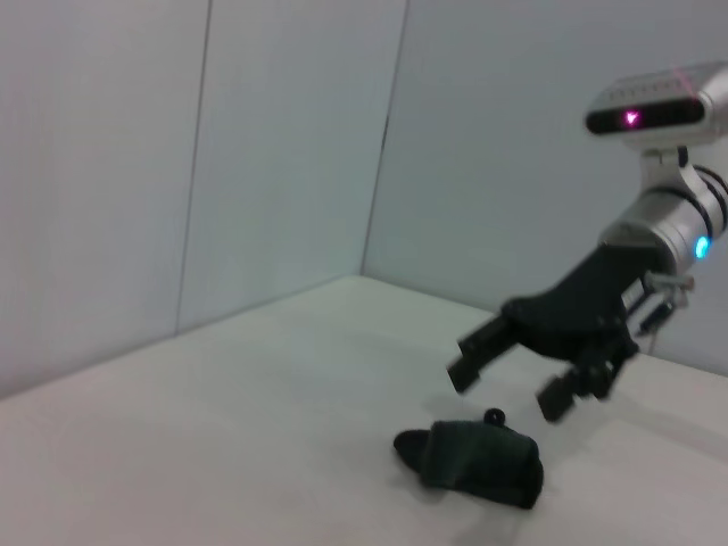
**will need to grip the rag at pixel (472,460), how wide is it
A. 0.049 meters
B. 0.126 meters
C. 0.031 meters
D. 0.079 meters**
A

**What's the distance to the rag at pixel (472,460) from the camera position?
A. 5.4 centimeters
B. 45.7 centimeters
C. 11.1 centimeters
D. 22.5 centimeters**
B

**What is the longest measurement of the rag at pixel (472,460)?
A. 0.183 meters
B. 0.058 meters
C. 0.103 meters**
C

